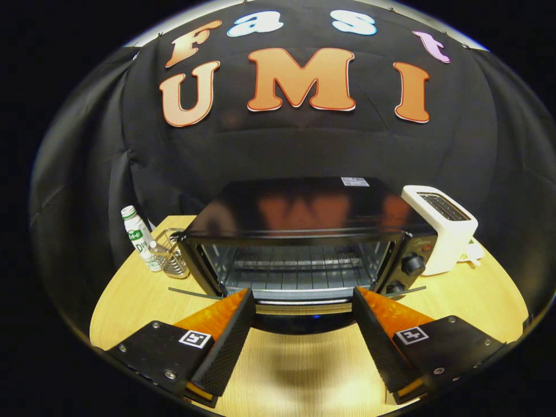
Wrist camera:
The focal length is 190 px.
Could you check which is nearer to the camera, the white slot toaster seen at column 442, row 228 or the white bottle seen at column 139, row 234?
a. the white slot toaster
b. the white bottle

a

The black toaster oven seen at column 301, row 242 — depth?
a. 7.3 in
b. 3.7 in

a

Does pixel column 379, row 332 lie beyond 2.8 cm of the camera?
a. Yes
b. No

a

